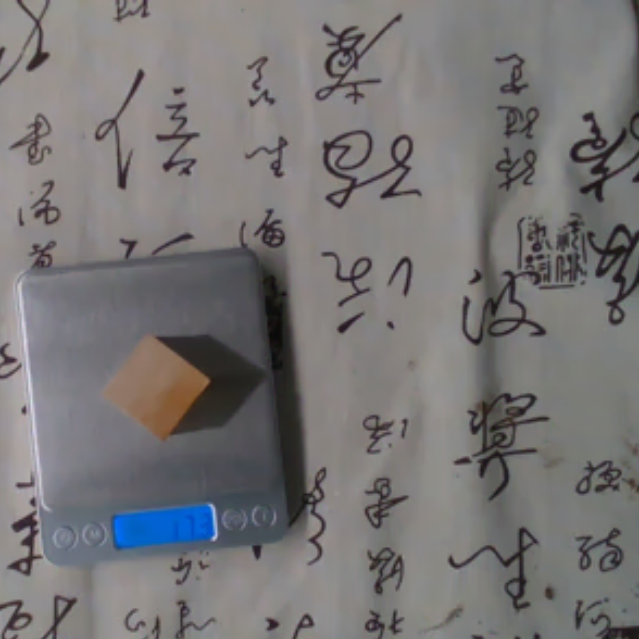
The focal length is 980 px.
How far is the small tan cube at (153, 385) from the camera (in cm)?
38.9
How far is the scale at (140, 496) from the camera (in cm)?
41.1
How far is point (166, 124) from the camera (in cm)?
42.0
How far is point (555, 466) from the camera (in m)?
0.421
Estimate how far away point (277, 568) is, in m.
0.420
